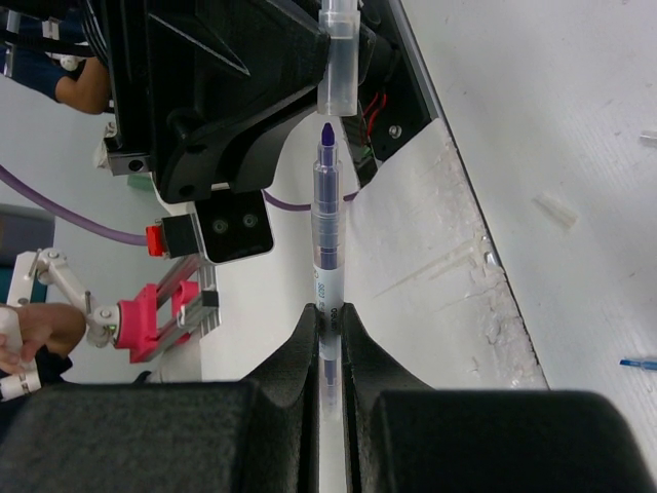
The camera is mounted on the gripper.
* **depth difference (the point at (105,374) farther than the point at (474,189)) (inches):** 58.3
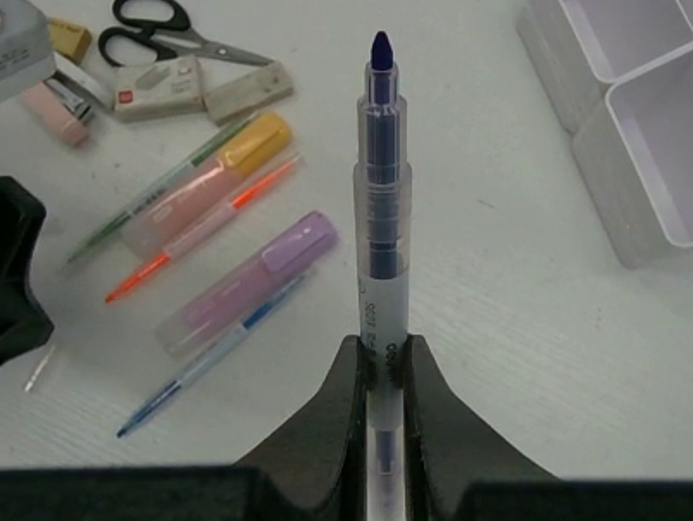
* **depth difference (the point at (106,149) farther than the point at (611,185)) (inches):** 2.3
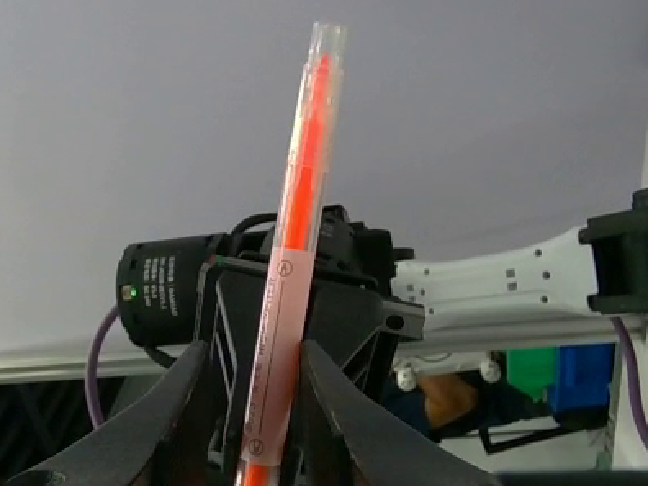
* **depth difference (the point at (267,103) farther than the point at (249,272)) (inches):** 20.1
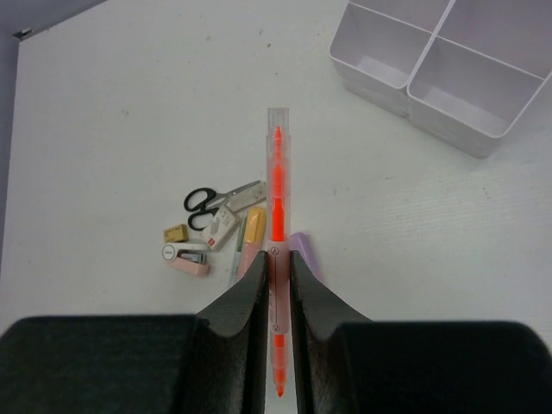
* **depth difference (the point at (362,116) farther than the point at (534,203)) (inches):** 3.1
